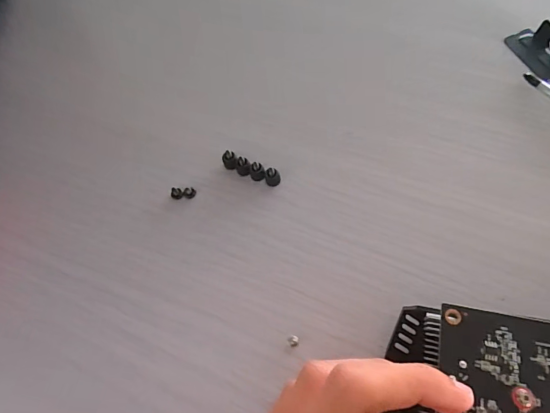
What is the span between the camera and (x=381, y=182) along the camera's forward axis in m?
0.24

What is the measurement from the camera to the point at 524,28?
0.901 feet

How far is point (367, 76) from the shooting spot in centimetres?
28.0

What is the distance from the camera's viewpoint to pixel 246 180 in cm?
24.2

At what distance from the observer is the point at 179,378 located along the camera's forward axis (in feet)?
0.67

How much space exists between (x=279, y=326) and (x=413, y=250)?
8.6 cm

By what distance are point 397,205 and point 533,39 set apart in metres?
0.17

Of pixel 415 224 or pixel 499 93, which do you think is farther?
pixel 499 93

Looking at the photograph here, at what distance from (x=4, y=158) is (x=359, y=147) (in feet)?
0.78

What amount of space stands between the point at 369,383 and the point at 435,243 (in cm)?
11.1

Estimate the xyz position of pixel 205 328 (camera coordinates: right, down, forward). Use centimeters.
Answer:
(-3.8, 6.6, 21.3)

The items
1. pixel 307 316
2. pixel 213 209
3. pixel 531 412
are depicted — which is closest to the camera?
pixel 531 412

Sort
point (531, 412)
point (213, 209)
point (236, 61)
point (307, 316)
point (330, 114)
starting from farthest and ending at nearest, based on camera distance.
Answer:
point (236, 61) → point (330, 114) → point (213, 209) → point (307, 316) → point (531, 412)

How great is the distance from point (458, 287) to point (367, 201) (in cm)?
6.9

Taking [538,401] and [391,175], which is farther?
[391,175]

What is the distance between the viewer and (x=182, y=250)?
0.750ft

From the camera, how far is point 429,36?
0.29m

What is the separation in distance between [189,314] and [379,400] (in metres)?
0.12

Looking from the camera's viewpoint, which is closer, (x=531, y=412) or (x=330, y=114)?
(x=531, y=412)

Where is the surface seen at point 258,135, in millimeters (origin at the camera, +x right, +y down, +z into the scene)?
(-10, -47, 258)

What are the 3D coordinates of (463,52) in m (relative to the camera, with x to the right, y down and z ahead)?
(0.140, -0.114, 0.280)

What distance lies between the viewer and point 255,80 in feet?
0.95

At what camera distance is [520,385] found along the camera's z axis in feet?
0.50
